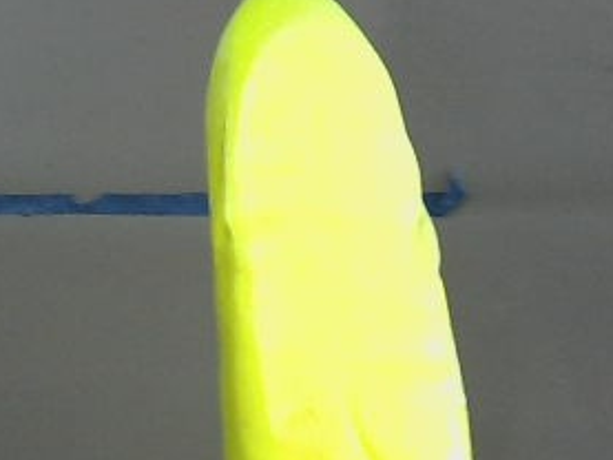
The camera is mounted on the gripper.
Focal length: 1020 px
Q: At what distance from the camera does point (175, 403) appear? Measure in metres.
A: approximately 0.430 metres
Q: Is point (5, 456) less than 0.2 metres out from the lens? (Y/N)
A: N
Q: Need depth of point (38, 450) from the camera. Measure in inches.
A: approximately 17.8 inches
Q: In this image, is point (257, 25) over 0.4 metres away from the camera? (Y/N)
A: N
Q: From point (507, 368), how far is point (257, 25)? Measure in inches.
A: approximately 9.5 inches
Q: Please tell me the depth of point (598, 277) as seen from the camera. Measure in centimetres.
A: approximately 37.2 centimetres
